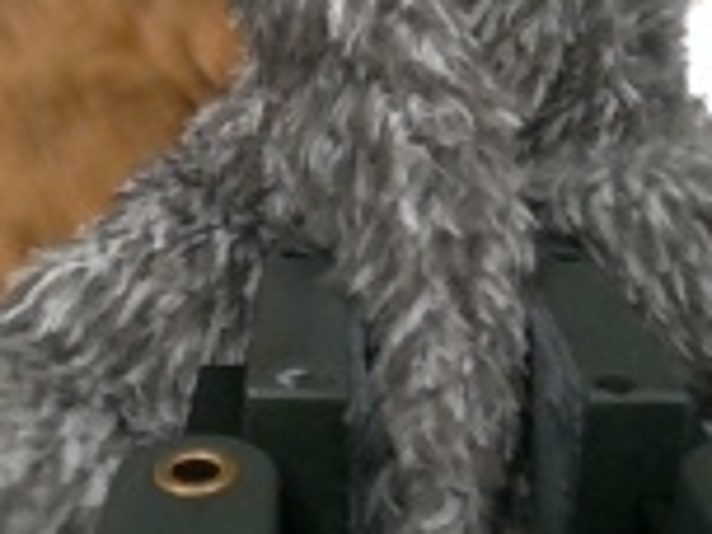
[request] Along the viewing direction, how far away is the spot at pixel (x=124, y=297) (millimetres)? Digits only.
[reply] 92
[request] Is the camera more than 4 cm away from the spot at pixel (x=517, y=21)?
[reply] Yes.
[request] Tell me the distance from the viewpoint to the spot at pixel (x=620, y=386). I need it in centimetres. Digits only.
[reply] 7.5
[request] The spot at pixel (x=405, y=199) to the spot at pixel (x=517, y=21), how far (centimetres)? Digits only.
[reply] 2.4
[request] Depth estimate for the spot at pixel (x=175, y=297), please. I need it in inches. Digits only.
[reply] 3.7
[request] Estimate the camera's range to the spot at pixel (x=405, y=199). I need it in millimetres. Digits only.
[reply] 86
